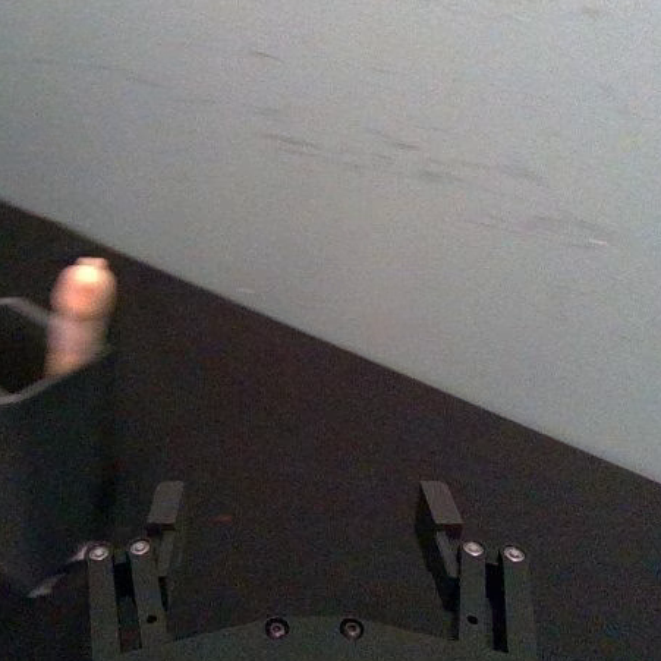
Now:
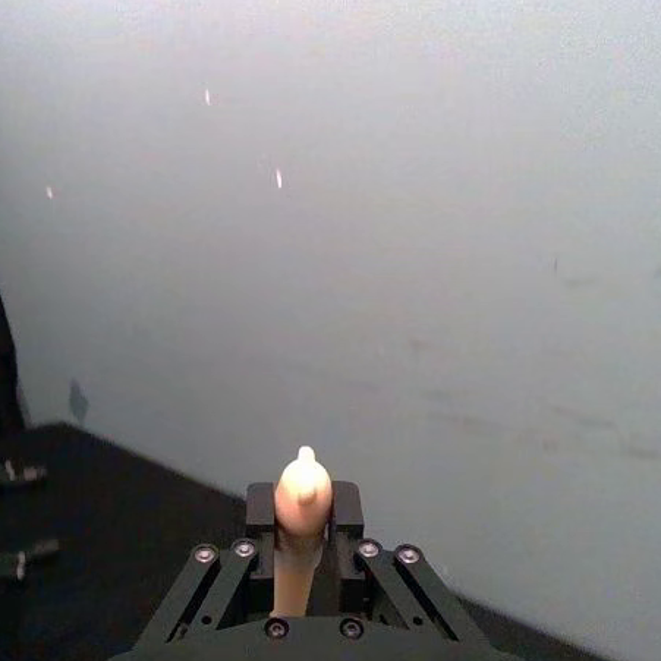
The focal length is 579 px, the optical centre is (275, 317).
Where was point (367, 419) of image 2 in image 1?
[196, 137]
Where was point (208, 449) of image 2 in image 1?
[23, 169]
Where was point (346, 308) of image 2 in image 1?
[193, 8]
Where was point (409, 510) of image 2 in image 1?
[222, 233]
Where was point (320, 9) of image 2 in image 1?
out of view
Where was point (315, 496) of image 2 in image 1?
moved
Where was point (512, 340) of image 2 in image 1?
[348, 56]
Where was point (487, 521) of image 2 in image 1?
[291, 241]
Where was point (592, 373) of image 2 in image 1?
[410, 94]
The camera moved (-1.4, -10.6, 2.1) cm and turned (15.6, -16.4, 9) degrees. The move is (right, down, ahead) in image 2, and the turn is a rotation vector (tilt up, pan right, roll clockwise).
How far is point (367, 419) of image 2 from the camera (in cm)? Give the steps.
In image 1: (196, 137)
Lens distortion: small
With the camera's turn undone = (196, 137) rotated by (-15.6, 16.4, -9) degrees = (349, 302)
Shift in y = 302 - 419 = -117 px
Pixels from centre = 302 - 317 = -15 px
Depth = (focal length * move down - pixels from centre * move ahead) / shift = (579 * (-10.6) - (-15) * 2.1) / (-117) = (-6137.4 - (-31.5)) / (-117) = -6105.9 / (-117) = 52.2 cm
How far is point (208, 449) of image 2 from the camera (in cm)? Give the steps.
In image 1: (23, 169)
Lens distortion: small
With the camera's turn undone = (23, 169) rotated by (-15.6, 16.4, -9) degrees = (200, 360)
Shift in y = 360 - 449 = -89 px
Pixels from centre = 360 - 317 = 43 px
Depth = (focal length * move down - pixels from centre * move ahead) / shift = (579 * (-10.6) - 43 * 2.1) / (-89) = (-6137.4 - 90.3) / (-89) = -6227.7 / (-89) = 70.0 cm
